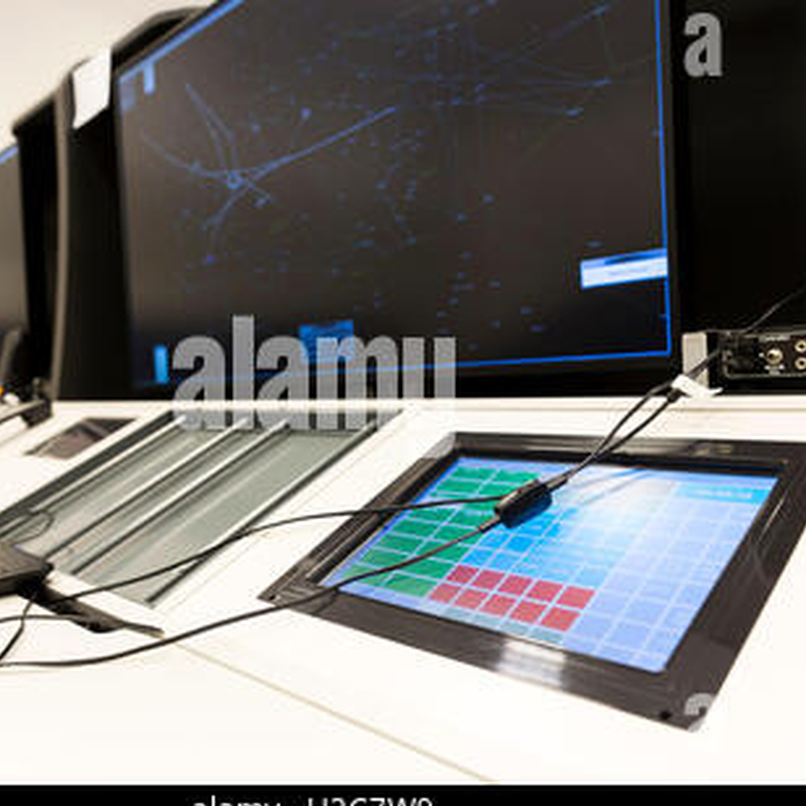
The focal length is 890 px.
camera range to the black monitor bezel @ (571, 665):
46.5 cm
